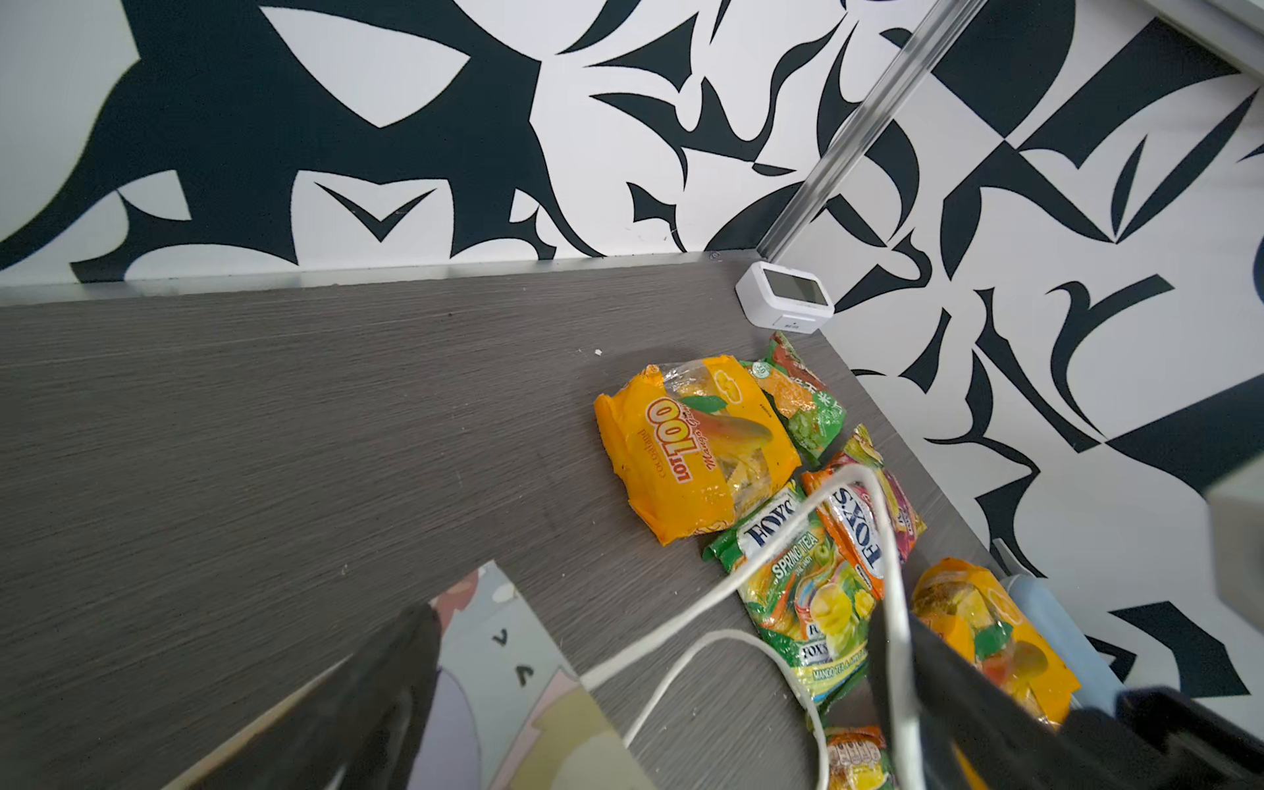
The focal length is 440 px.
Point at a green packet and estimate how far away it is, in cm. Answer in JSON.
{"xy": [814, 415], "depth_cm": 48.4}
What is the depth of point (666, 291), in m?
0.563
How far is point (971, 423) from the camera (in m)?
0.612
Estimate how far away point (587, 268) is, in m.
0.541
